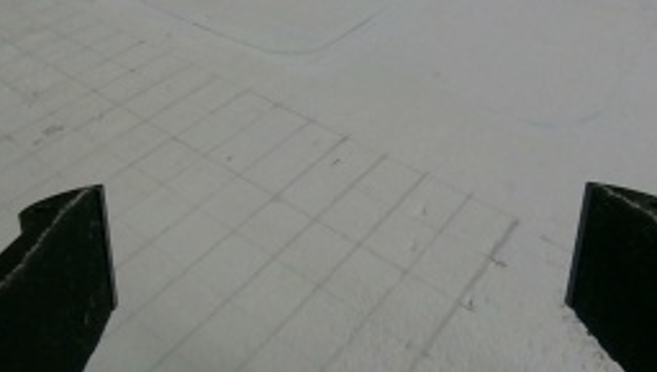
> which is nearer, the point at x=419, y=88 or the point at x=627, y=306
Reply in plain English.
The point at x=627, y=306, it seems.
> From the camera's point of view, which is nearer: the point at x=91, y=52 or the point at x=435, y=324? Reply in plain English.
It's the point at x=435, y=324.
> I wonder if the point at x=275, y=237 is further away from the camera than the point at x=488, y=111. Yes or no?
no
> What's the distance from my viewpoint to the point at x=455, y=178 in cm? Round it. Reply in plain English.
About 23 cm.
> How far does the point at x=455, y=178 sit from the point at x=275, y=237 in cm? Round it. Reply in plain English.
roughly 8 cm
